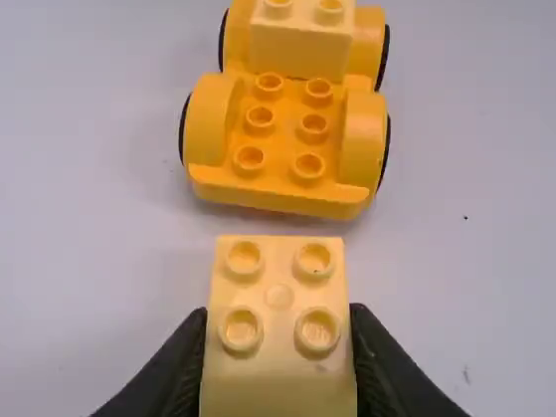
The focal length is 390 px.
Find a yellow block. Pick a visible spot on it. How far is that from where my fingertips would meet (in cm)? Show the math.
Where the fingertips would meet: pixel (280, 327), depth ≈ 9.5 cm
Yellow block: pixel (279, 357), depth ≈ 7.6 cm
Forward = object depth - fingertip depth = 7.6 - 9.5 = -1.9 cm
Right of the fingertips ≈ 0.0 cm
Down from the fingertips ≈ -0.1 cm
Total distance = √(forward² + right² + down²) = √((-1.9)² + 0.0² + (-0.1)²) = 1.9 cm
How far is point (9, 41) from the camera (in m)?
0.172
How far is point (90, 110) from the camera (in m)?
0.148
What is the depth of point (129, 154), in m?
0.136
